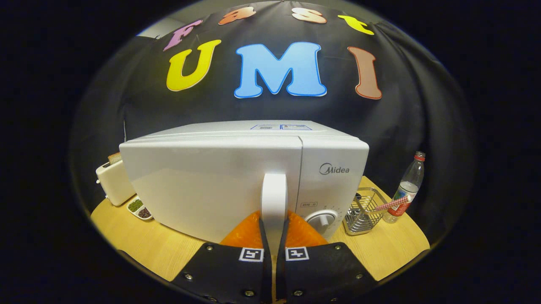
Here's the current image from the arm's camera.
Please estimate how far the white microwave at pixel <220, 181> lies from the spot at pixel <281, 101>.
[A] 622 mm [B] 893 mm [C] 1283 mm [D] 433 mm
[D] 433 mm
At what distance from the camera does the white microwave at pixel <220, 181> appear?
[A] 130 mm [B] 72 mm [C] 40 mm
[A] 130 mm
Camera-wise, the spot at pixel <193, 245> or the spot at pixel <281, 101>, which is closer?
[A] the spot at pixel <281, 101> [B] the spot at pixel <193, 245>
[B] the spot at pixel <193, 245>
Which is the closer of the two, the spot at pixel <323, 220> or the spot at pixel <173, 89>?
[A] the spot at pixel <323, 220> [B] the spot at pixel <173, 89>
[A] the spot at pixel <323, 220>
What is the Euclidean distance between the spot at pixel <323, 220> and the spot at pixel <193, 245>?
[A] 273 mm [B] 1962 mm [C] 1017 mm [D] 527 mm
[A] 273 mm
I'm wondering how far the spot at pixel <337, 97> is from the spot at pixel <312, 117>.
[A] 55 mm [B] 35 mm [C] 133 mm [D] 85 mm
[C] 133 mm
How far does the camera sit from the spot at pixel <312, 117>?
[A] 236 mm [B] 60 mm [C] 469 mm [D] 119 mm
[C] 469 mm
